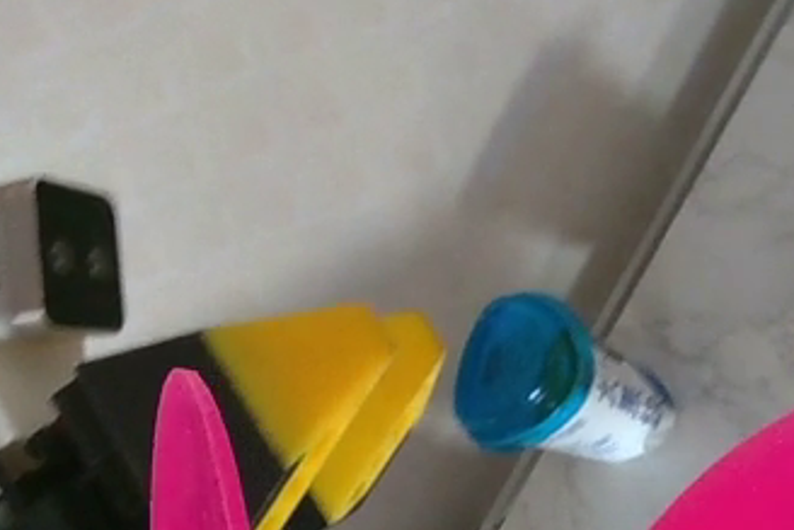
What would a ruler say the blue-lidded bottle at (541, 386) is, lengthwise? Give it in centimeters.
Answer:
12.0 centimetres
width of the blue-lidded bottle at (541, 386)? Give it in centimeters.
Answer:
8.3 centimetres
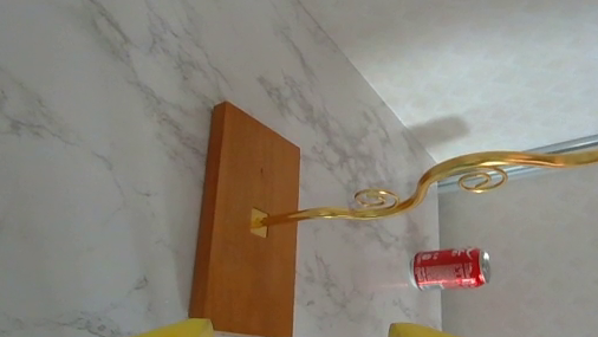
What would a ruler say the red can at (446, 269) is, lengthwise? Give it in centimeters.
Answer:
12.2 centimetres
width of the red can at (446, 269)? Give it in centimeters.
Answer:
6.0 centimetres
